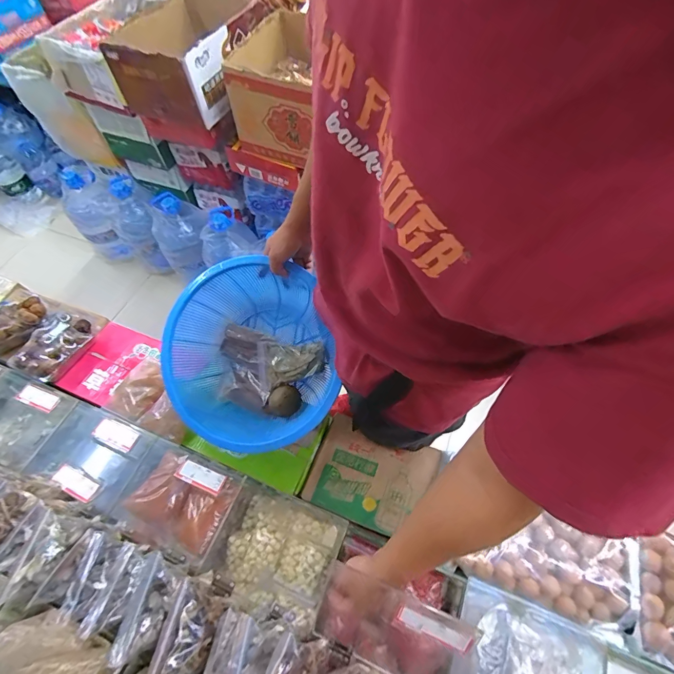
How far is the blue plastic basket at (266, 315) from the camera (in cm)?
72.1
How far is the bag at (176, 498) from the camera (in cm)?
66.7
